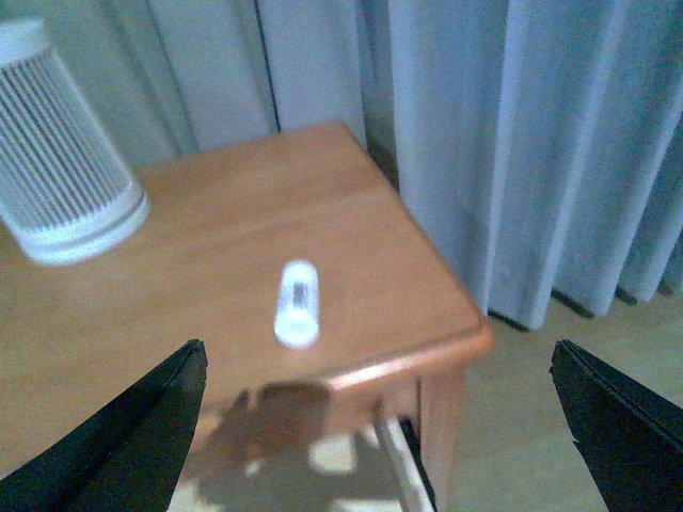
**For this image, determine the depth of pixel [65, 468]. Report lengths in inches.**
2.5 inches

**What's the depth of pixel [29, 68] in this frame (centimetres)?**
33.1 centimetres

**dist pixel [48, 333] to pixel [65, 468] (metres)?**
0.331 metres

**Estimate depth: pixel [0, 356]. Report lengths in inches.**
12.6 inches

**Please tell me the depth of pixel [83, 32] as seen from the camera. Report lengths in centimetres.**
45.5 centimetres

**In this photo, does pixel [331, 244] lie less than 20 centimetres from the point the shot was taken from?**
no

